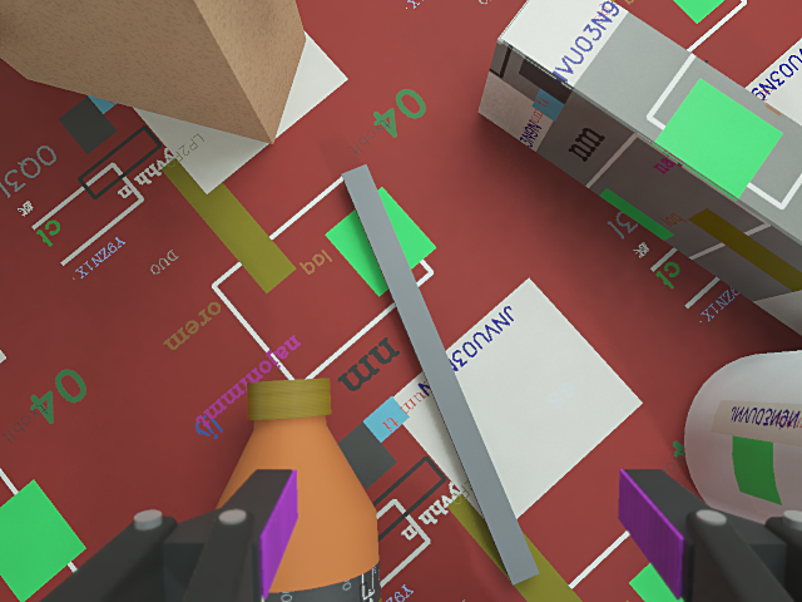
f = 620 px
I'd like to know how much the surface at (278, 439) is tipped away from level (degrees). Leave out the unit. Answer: 29
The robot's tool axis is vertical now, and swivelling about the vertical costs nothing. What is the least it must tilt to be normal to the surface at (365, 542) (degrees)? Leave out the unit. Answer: 63
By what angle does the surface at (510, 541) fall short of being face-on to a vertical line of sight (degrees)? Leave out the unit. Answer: 0
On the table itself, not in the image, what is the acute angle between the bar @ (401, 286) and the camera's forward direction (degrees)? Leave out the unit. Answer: 20
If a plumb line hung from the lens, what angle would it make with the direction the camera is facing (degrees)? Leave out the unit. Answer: 8
